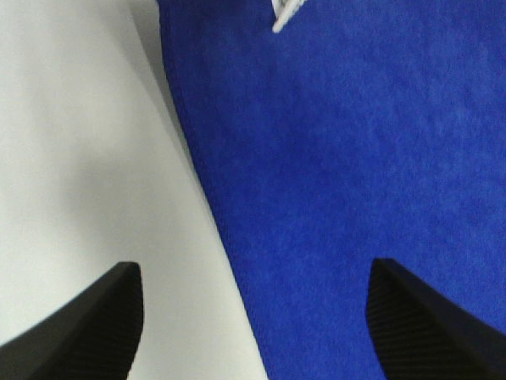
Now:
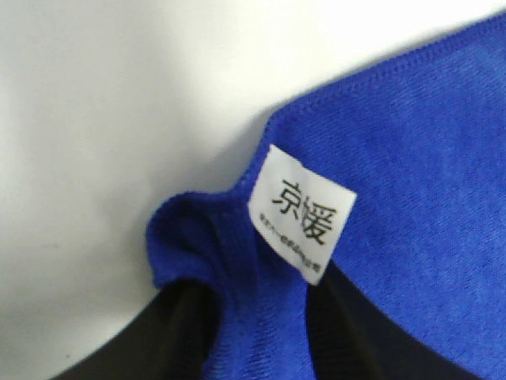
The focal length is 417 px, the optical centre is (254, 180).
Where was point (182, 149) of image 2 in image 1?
out of view
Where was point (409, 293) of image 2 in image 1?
[407, 89]
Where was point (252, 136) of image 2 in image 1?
out of view
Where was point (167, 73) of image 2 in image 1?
out of view
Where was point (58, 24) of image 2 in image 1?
out of view
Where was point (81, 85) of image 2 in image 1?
out of view
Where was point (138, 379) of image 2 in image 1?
on the gripper
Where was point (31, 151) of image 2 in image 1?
out of view
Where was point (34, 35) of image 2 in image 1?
out of view
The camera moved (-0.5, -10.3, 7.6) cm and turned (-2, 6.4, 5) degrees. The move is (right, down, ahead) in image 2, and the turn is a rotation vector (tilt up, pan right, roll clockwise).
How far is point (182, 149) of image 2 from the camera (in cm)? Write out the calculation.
In image 1: out of view, so can't triangulate
Depth by eye ≈ 11.6 cm
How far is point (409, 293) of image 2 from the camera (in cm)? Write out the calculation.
In image 1: (407, 89)
Lens distortion: small
Corrected for the turn = (407, 89) rotated by (2, -6.4, -5) degrees = (348, 66)
Shift in y = 66 − 293 = -227 px
Pixels from centre = 66 − 180 = -114 px
Depth = (focal length × move down − pixels from centre × move ahead) ÷ shift = (417 × (-10.3) − (-114) × 7.6) ÷ (-227) = (-4295.1 − (-866.4)) ÷ (-227) = -3428.7 ÷ (-227) = 15.1 cm
